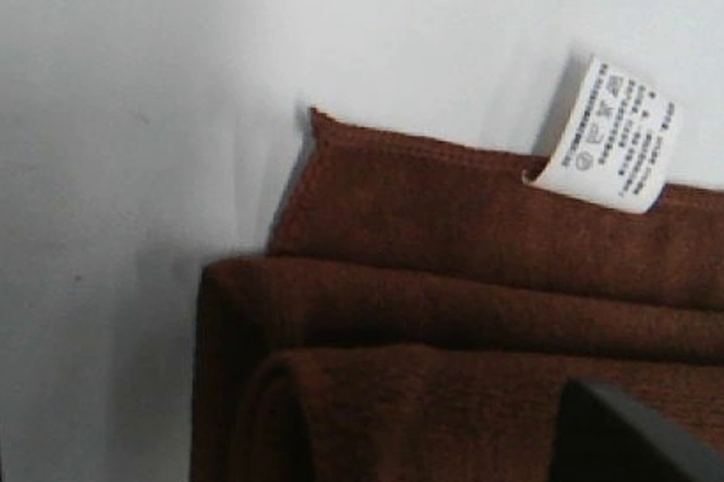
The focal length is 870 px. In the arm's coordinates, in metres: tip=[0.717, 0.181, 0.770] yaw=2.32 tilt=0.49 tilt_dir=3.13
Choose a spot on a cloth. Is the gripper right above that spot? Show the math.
Cloth: at (387, 361)
Spot straight below the gripper: (190, 383)
Offset right in the image ≈ 0.023 m
Offset up in the image ≈ 0.009 m
Image right, in the arm's axes = (cos(yaw), sin(yaw)) = (cos(2.32), sin(2.32)) = (-0.681, 0.732)
Image up, in the arm's axes = (-sin(yaw), cos(yaw)) = (-0.732, -0.681)
Move = offset right * image right + offset up * image up = 0.023 * (-0.681, 0.732) + 0.009 * (-0.732, -0.681) = (-0.022, 0.011) m
Goal = tip + move = (0.717, 0.181) + (-0.022, 0.011) = (0.695, 0.192) m
Length of the move = sqrt((-0.022)^2 + 0.011^2) = 0.025 m
Lined up (within 0.02 m)? 0.025 >= 0.02, so no
